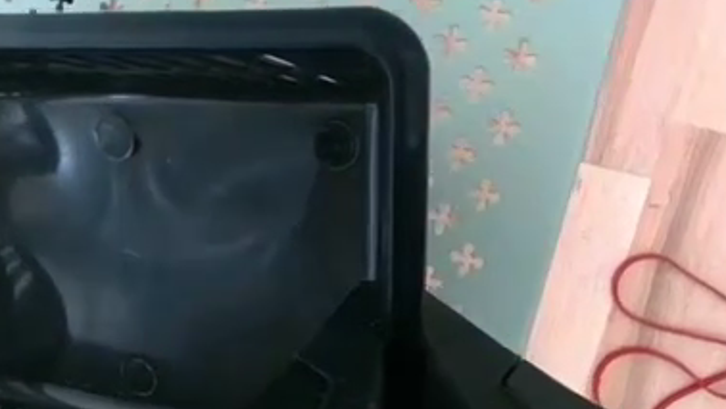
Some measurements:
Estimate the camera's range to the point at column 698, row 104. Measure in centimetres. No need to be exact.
Estimated at 28 cm.
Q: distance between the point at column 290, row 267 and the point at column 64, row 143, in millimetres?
Best guess: 69 mm.
